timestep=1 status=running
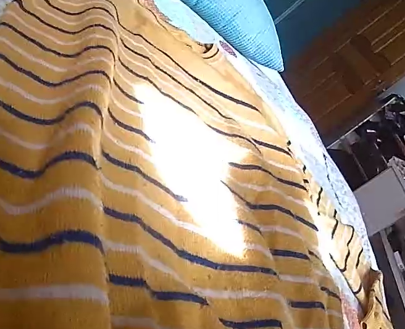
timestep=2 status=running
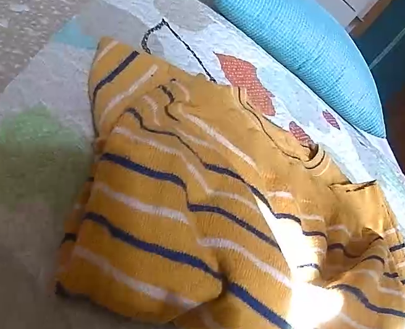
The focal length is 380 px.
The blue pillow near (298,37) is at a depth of 63.8 cm.
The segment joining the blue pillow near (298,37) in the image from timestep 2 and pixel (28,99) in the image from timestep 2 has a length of 52.7 cm.
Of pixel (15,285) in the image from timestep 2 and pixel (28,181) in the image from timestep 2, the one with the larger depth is pixel (28,181) in the image from timestep 2.
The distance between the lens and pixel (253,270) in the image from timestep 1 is 24.6 cm.
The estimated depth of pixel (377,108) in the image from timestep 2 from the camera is 70.5 cm.
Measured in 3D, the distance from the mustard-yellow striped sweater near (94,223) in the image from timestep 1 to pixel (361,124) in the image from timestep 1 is 265.0 cm.
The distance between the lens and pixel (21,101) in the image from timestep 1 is 17.2 cm.
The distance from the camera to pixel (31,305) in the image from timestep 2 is 14.8 cm.
